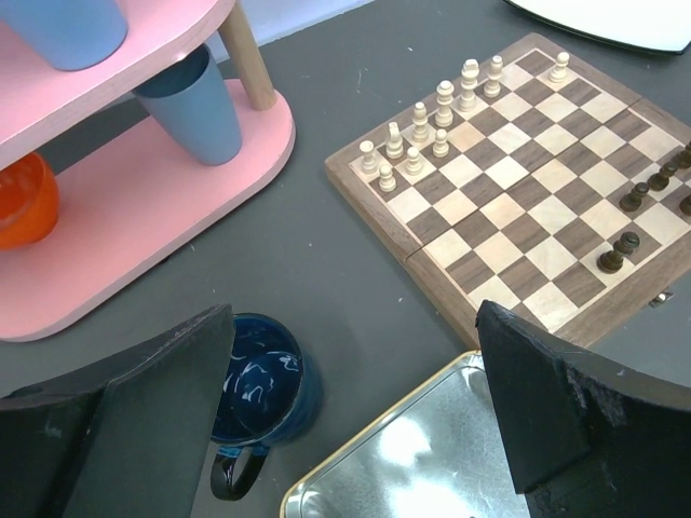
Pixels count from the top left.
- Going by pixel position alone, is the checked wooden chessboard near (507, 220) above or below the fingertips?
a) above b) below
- a) above
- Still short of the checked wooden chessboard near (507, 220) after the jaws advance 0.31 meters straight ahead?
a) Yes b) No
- b) No
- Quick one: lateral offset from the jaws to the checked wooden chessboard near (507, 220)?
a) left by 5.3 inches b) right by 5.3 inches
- b) right by 5.3 inches
